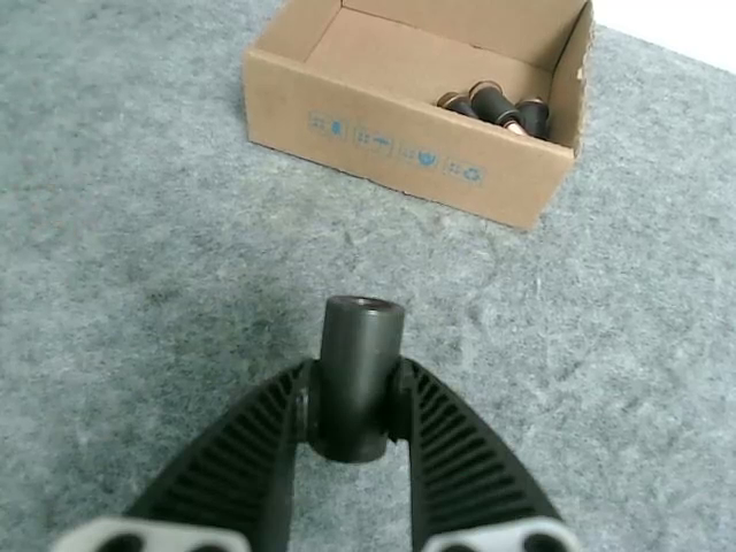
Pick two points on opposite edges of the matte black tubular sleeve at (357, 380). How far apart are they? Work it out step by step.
Actual size: about 1.8 cm
Endpoints: (313, 374), (387, 385)
Size in the image = sqrt((387 - 313)^2 + (385 - 374)^2) = 75 px
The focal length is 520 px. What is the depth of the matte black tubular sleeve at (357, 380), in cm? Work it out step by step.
Distance = focal length * actual size / size in the image = 520 * 1.8 / 75 = 12.5 cm
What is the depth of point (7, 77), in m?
0.267
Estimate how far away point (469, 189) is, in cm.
24.6
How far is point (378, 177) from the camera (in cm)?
25.6
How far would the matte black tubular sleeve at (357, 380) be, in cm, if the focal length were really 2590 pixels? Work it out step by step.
Distance = focal length * actual size / size in the image = 2590 * 1.8 / 75 = 62.2 cm
